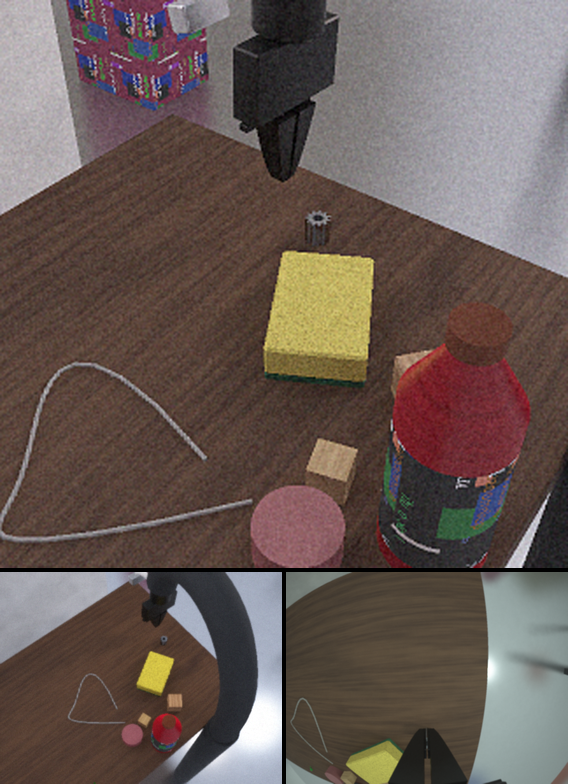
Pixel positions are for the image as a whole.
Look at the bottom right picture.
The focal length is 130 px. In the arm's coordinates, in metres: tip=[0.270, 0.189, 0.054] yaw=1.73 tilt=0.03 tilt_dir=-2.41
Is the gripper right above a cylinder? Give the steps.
Cylinder: pixel (334, 775)
Going straight down, the gripper lands at: (427, 710)
Offset right in the picture ≈ -0.233 m
Offset up in the picture ≈ -0.194 m
Picture right, in the arm's axes = (cos(yaw), sin(yaw)) = (cos(1.73), sin(1.73)) = (-0.159, 0.987)
Picture up, in the arm's axes = (-sin(yaw), cos(yaw)) = (-0.987, -0.159)
Move = offset right × picture right + offset up × picture up = -0.233 × (-0.159, 0.987) + (-0.194) × (-0.987, -0.159) = (0.229, -0.199) m
Target = tip + move = (0.270, 0.189) + (0.229, -0.199) = (0.499, -0.010) m
Distance to move = √(0.229² + (-0.199)²) = 0.303 m
Lined up (within 0.02 m)? 0.303 ≥ 0.02, so no
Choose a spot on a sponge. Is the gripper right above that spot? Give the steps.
Sponge: pixel (376, 761)
Going straight down, the gripper lands at: (427, 710)
Offset right in the picture ≈ -0.081 m
Offset up in the picture ≈ -0.079 m
Picture right, in the arm's axes = (cos(yaw), sin(yaw)) = (cos(1.73), sin(1.73)) = (-0.159, 0.987)
Picture up, in the arm's axes = (-sin(yaw), cos(yaw)) = (-0.987, -0.159)
Move = offset right × picture right + offset up × picture up = -0.081 × (-0.159, 0.987) + (-0.079) × (-0.987, -0.159) = (0.091, -0.067) m
Target = tip + move = (0.270, 0.189) + (0.091, -0.067) = (0.361, 0.122) m
Distance to move = √(0.091² + (-0.067)²) = 0.113 m
Lined up (within 0.02 m)? 0.113 ≥ 0.02, so no
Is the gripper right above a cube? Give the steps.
Cube: pixel (348, 777)
Going straight down, the gripper lands at: (427, 710)
Offset right in the picture ≈ -0.188 m
Offset up in the picture ≈ -0.190 m
Picture right, in the arm's axes = (cos(yaw), sin(yaw)) = (cos(1.73), sin(1.73)) = (-0.159, 0.987)
Picture up, in the arm's axes = (-sin(yaw), cos(yaw)) = (-0.987, -0.159)
Move = offset right × picture right + offset up × picture up = -0.188 × (-0.159, 0.987) + (-0.190) × (-0.987, -0.159) = (0.217, -0.155) m
Target = tip + move = (0.270, 0.189) + (0.217, -0.155) = (0.487, 0.034) m
Distance to move = √(0.217² + (-0.155)²) = 0.267 m
Lined up (within 0.02 m)? 0.267 ≥ 0.02, so no
